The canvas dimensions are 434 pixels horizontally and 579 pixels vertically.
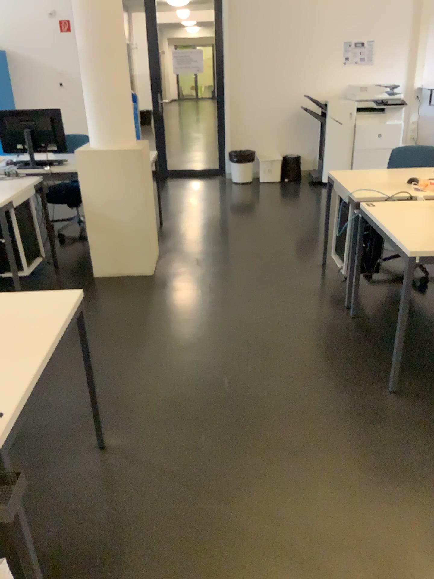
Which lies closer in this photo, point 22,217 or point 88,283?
point 22,217

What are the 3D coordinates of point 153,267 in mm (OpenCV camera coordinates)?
(-497, -130, 3863)

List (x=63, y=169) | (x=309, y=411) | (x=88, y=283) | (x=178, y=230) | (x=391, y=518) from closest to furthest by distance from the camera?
(x=391, y=518) < (x=309, y=411) < (x=88, y=283) < (x=63, y=169) < (x=178, y=230)

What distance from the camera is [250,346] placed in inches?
109

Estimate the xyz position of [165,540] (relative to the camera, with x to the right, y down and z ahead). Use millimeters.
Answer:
(-173, 871, 1643)

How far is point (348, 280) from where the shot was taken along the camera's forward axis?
301cm

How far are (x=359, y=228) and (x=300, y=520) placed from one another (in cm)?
168

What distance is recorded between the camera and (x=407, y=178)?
323 cm

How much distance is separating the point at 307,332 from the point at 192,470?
1.24 meters

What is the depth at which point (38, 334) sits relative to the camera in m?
1.47

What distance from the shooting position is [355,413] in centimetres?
220

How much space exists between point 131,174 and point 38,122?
116 centimetres

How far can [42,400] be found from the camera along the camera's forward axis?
7.79ft

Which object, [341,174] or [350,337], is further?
[341,174]

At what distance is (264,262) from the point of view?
3.95 meters

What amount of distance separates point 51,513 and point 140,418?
568 millimetres

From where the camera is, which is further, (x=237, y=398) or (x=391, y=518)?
(x=237, y=398)

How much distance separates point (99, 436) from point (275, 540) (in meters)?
0.88

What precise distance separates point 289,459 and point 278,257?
2283mm

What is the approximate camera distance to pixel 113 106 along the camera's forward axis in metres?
3.37

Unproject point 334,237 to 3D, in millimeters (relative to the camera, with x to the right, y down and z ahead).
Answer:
(849, -327, 3477)

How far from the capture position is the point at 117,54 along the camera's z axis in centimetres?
324

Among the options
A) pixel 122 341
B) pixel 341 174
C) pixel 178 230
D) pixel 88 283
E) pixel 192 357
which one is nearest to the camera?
pixel 192 357
